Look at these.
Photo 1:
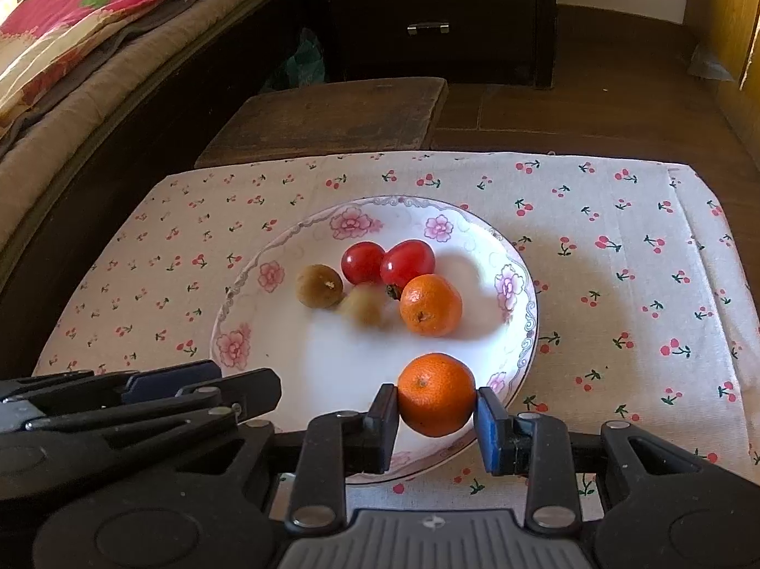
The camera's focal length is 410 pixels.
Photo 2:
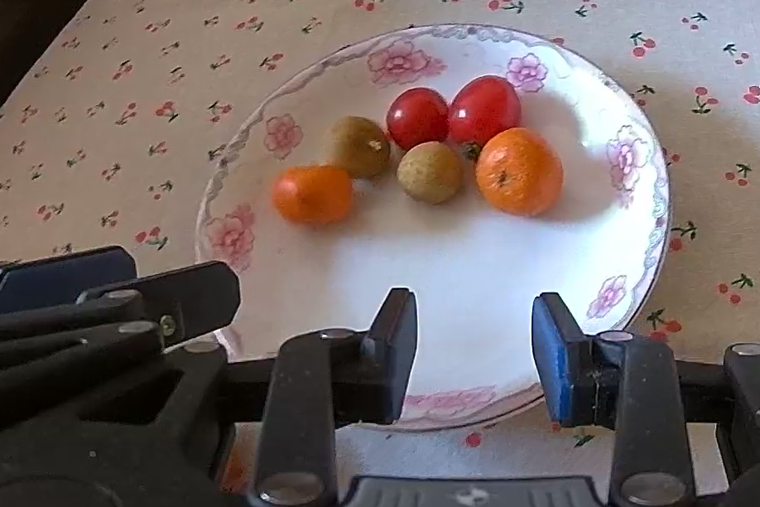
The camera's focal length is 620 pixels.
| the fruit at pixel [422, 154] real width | 2.8 cm |
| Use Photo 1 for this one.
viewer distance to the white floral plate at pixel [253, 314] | 24.2 cm |
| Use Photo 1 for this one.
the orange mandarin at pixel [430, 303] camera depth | 21.5 cm |
